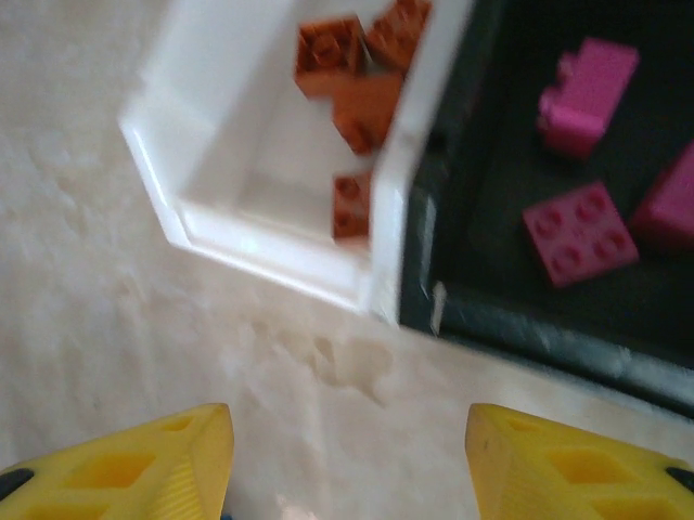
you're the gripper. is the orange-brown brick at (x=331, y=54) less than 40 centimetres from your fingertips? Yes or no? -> yes
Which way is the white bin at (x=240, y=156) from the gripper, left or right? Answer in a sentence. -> Aligning the TCP with the white bin at (x=240, y=156) requires a shift to the left.
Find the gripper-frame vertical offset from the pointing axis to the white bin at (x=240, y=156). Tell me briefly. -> The gripper should go 2.6 centimetres up.
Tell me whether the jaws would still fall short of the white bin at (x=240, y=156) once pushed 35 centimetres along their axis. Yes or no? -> no
